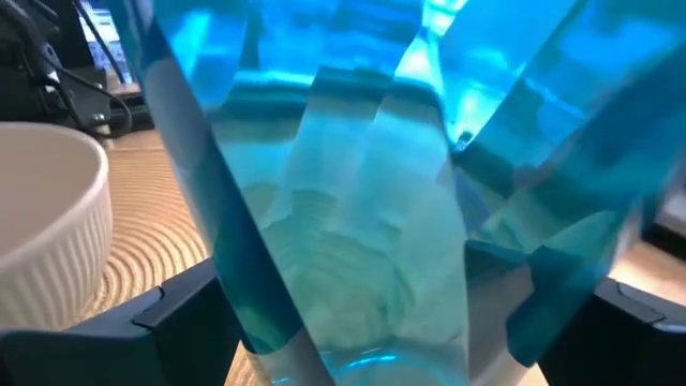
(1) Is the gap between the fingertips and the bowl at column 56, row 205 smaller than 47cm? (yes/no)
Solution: Yes.
